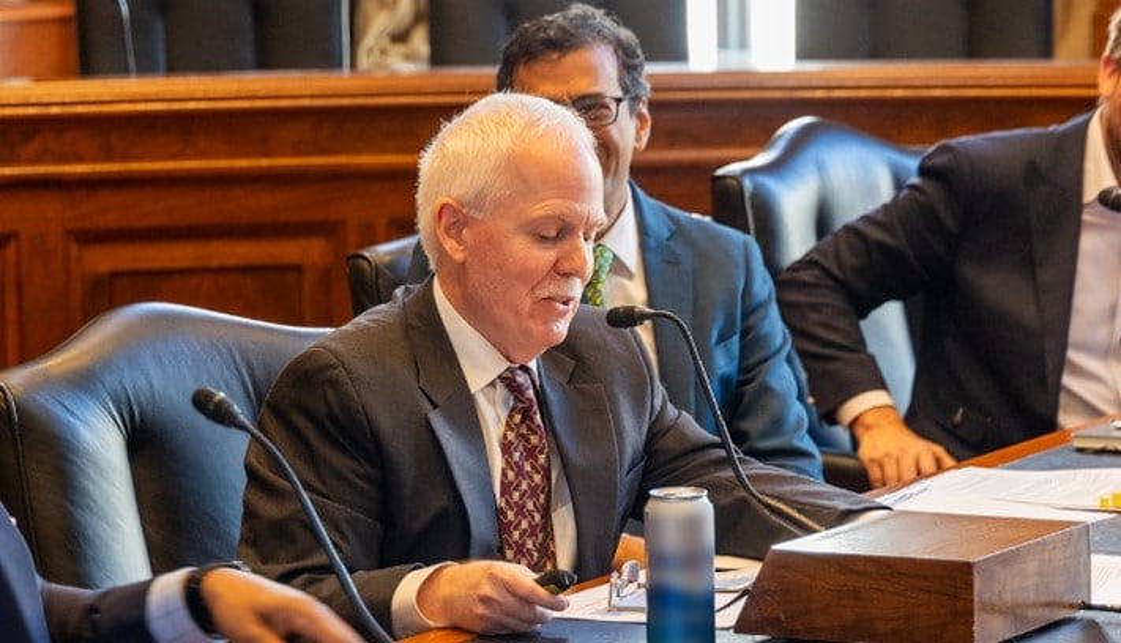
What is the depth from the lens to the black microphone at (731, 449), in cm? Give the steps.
Edge pixels: (630, 305), (815, 532)
Real size across the line of sight ≈ 31.1 cm
Size in pixels = √((815 − 630)² + (532 − 305)²) = 293 px
Focal length ≈ 4370 px
Distance from the camera = focal length × real size / size in pixels = 4370 × 31.1 / 293 = 463.8 cm
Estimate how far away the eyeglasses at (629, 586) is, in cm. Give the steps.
Edge pixels: (627, 561), (627, 611)
Real size across the line of sight ≈ 4.9 cm
Size in pixels = 611 − 561 = 50 px
Distance from the camera = focal length × real size / size in pixels = 4370 × 4.9 / 50 = 428.3 cm
